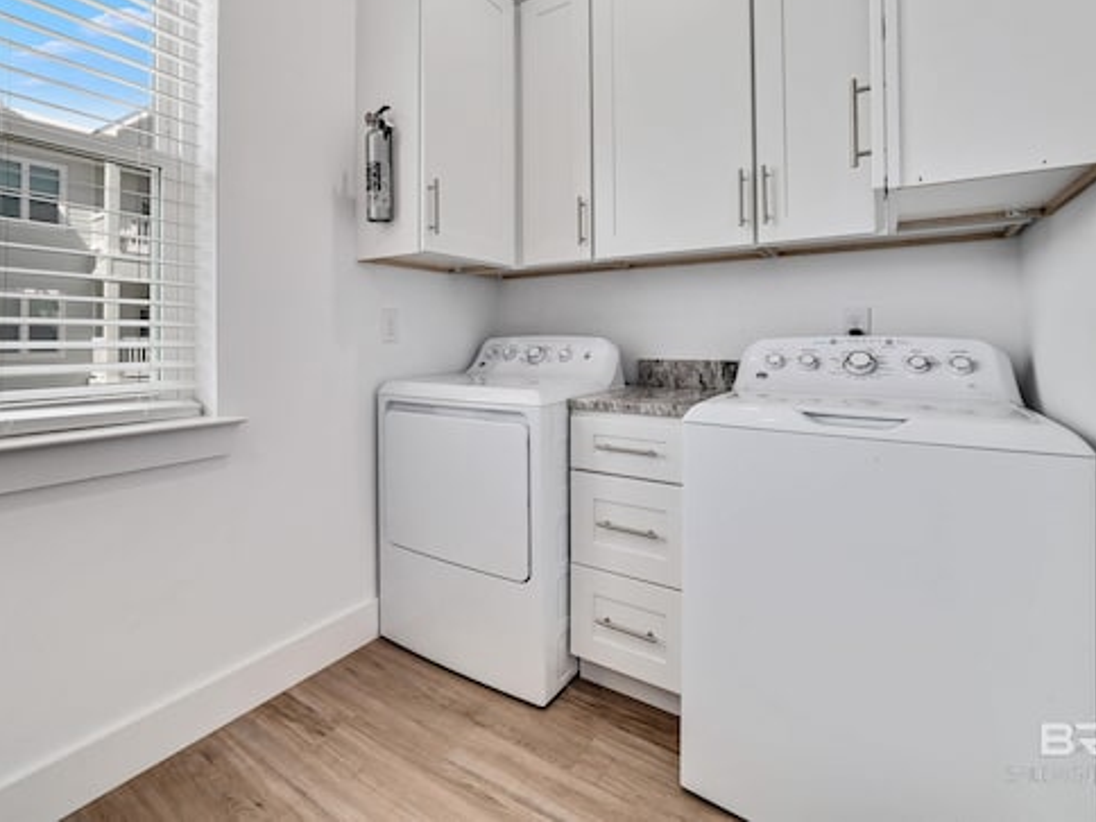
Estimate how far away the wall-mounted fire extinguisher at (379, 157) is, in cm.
188.3
